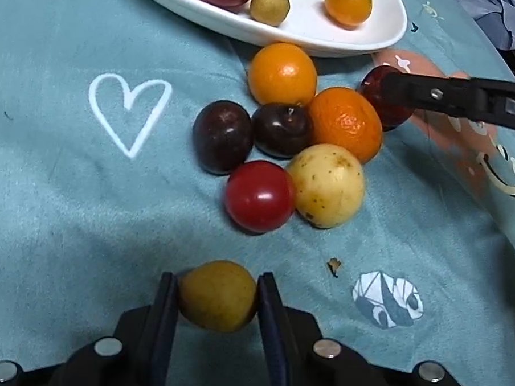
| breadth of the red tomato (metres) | 0.030 |
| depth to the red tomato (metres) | 0.140 |
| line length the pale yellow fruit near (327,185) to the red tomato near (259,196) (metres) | 0.031 |
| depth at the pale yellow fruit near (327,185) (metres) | 0.144 |
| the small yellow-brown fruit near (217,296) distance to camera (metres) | 0.112 |
